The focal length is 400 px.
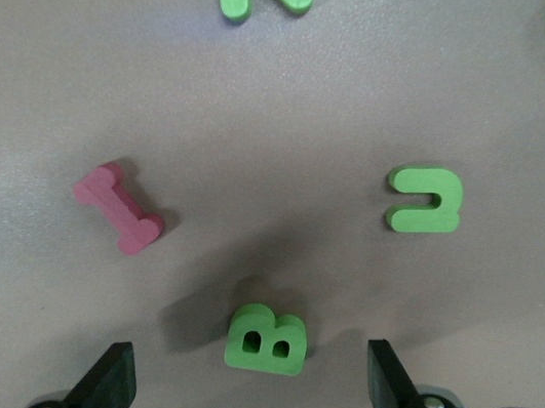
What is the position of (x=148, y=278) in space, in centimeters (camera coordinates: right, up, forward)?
(-4.8, -2.9, 15.5)

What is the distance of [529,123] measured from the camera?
0.449ft

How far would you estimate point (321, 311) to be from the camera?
15.8 cm

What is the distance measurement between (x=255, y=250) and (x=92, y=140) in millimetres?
71

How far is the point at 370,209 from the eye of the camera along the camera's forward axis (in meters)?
0.146

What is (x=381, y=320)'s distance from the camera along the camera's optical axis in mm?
158

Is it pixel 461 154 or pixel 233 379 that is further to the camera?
pixel 233 379

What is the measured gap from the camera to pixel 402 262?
151 millimetres

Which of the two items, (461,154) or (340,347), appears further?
(340,347)

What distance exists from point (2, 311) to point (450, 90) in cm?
19.0

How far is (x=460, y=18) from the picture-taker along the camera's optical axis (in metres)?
0.129

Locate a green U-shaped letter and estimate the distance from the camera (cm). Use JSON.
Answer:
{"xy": [446, 200], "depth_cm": 13.7}

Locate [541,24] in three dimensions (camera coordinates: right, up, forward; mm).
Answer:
(89, 59, 128)

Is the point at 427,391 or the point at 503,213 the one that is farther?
the point at 427,391

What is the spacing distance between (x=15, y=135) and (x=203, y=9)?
0.080m

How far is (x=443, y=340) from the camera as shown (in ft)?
0.525

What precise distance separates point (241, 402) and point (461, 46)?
162 mm

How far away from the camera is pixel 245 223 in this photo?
14.9cm
